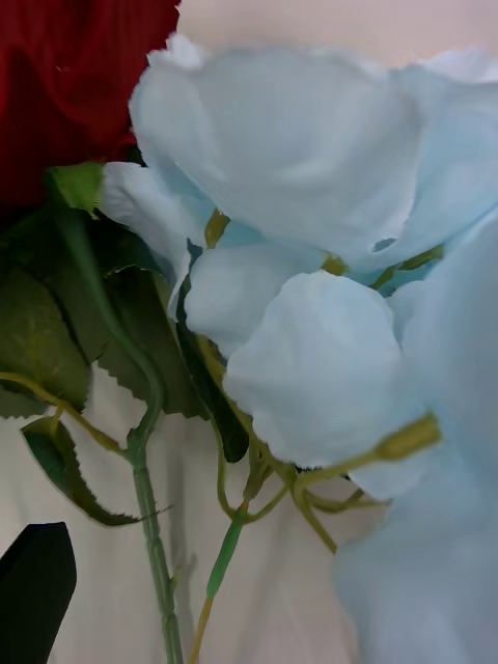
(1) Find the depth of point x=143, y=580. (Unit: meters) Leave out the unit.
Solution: 0.164
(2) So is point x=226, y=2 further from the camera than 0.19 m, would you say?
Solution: no
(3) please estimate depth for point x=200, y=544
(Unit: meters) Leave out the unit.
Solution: 0.158
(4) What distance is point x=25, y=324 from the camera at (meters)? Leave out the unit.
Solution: 0.150
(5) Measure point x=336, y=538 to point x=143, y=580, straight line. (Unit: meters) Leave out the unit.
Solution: 0.080
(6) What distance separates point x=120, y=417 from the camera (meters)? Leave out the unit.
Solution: 0.158
